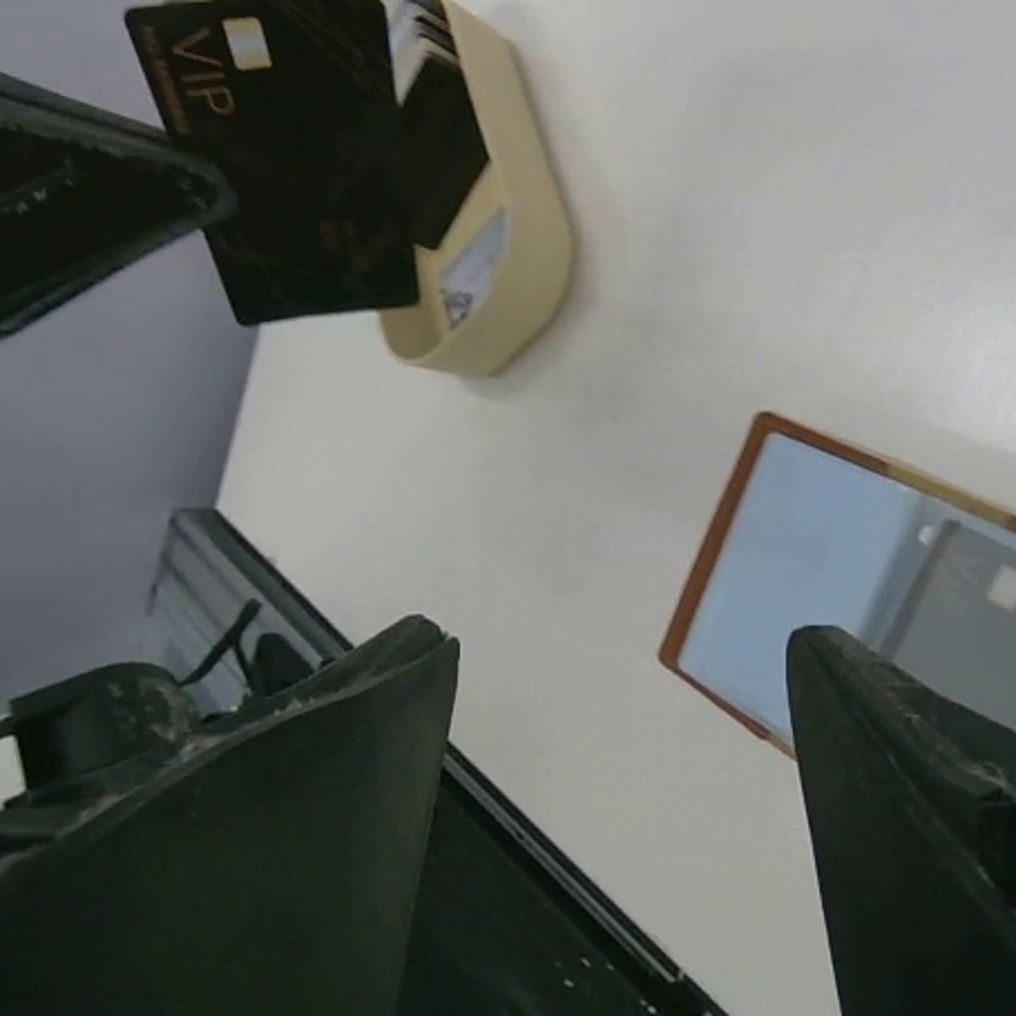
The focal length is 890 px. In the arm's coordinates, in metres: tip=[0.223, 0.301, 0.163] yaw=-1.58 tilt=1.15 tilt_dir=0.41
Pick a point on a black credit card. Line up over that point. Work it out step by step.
Black credit card: pixel (269, 88)
Spot straight below the gripper: (970, 641)
Offset right in the picture ~ -0.100 m
Offset up in the picture ~ 0.135 m
Picture right, in the arm's axes = (cos(yaw), sin(yaw)) = (cos(-1.58), sin(-1.58)) = (-0.009, -1.000)
Picture up, in the arm's axes = (-sin(yaw), cos(yaw)) = (1.000, -0.009)
Move = offset right * picture right + offset up * picture up = -0.100 * (-0.009, -1.000) + 0.135 * (1.000, -0.009) = (0.136, 0.099) m
Goal = tip + move = (0.223, 0.301) + (0.136, 0.099) = (0.359, 0.400) m
Distance to move = sqrt(0.136**2 + 0.099**2) = 0.168 m
Lined up before the move (within 0.02 m)? 0.168 >= 0.02, so no
